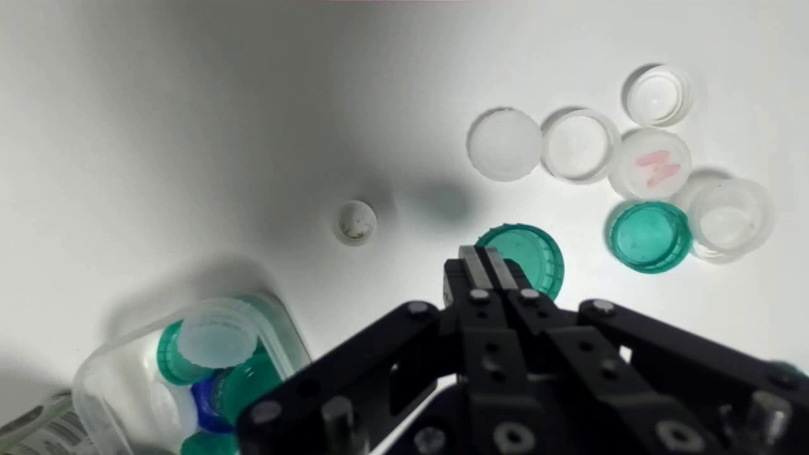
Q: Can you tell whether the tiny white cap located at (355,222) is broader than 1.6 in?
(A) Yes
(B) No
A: B
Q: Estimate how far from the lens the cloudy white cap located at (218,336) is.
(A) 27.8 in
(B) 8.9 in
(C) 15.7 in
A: B
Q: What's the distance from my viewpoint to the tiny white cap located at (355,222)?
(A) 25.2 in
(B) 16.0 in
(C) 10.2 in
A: C
